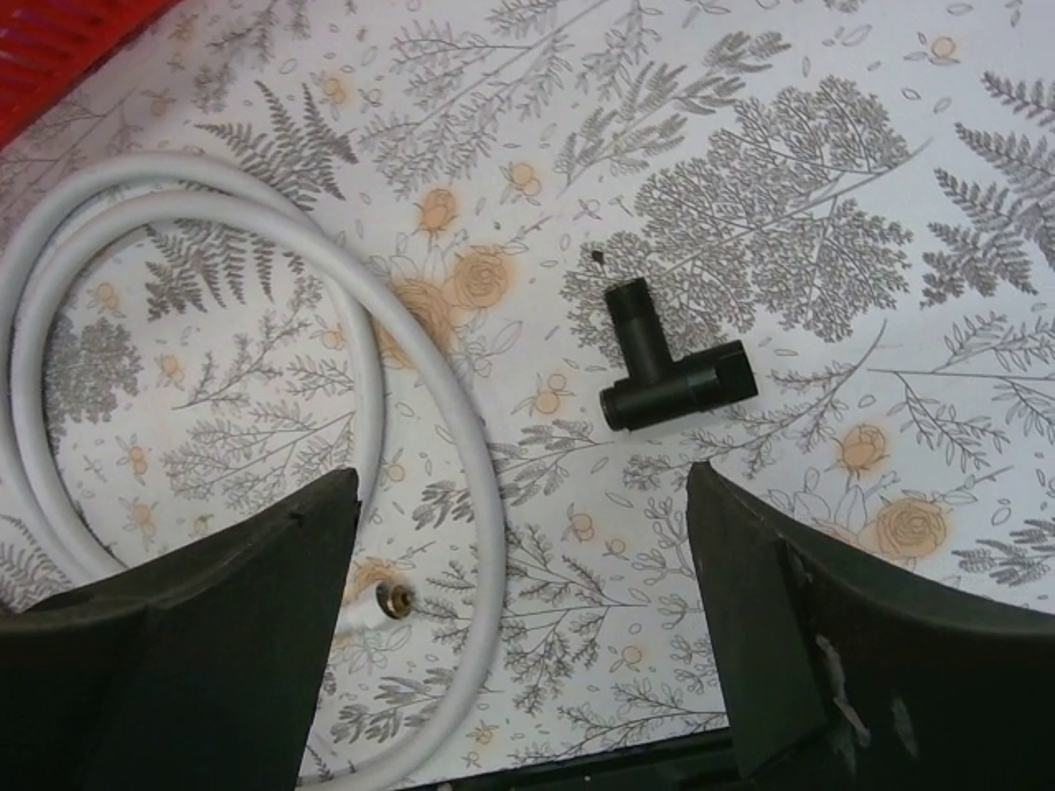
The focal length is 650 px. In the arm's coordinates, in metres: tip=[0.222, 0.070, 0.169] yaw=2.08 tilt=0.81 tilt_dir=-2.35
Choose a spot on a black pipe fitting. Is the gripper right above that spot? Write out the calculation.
Black pipe fitting: pixel (661, 391)
Where the gripper would land: (614, 415)
Gap right in the image: about 0.020 m
Gap up in the image: about 0.012 m
Image right, in the arm's axes = (cos(yaw), sin(yaw)) = (cos(2.08), sin(2.08)) = (-0.487, 0.873)
Image up, in the arm's axes = (-sin(yaw), cos(yaw)) = (-0.873, -0.487)
Move = gap right * image right + gap up * image up = 0.020 * (-0.487, 0.873) + 0.012 * (-0.873, -0.487) = (-0.020, 0.012) m
Target = tip + move = (0.222, 0.070) + (-0.020, 0.012) = (0.202, 0.082) m
Distance to move = sqrt((-0.020)^2 + 0.012^2) = 0.023 m
Lined up (within 0.02 m)? 0.023 >= 0.02, so no
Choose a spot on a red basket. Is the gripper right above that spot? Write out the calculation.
Red basket: pixel (53, 40)
Where the gripper would land: (614, 415)
Gap right in the image: about -0.278 m
Gap up in the image: about 0.179 m
Image right, in the arm's axes = (cos(yaw), sin(yaw)) = (cos(2.08), sin(2.08)) = (-0.487, 0.873)
Image up, in the arm's axes = (-sin(yaw), cos(yaw)) = (-0.873, -0.487)
Move = gap right * image right + gap up * image up = -0.278 * (-0.487, 0.873) + 0.179 * (-0.873, -0.487) = (-0.021, -0.330) m
Target = tip + move = (0.222, 0.070) + (-0.021, -0.330) = (0.201, -0.260) m
Distance to move = sqrt((-0.021)^2 + (-0.330)^2) = 0.331 m
Lined up (within 0.02 m)? 0.331 >= 0.02, so no
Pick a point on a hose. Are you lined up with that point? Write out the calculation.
Hose: pixel (35, 289)
Where the gripper would land: (614, 415)
Gap right in the image: about -0.342 m
Gap up in the image: about 0.060 m
Image right, in the arm's axes = (cos(yaw), sin(yaw)) = (cos(2.08), sin(2.08)) = (-0.487, 0.873)
Image up, in the arm's axes = (-sin(yaw), cos(yaw)) = (-0.873, -0.487)
Move = gap right * image right + gap up * image up = -0.342 * (-0.487, 0.873) + 0.060 * (-0.873, -0.487) = (0.114, -0.328) m
Target = tip + move = (0.222, 0.070) + (0.114, -0.328) = (0.336, -0.258) m
Distance to move = sqrt(0.114^2 + (-0.328)^2) = 0.347 m
Lined up (within 0.02 m)? 0.347 >= 0.02, so no
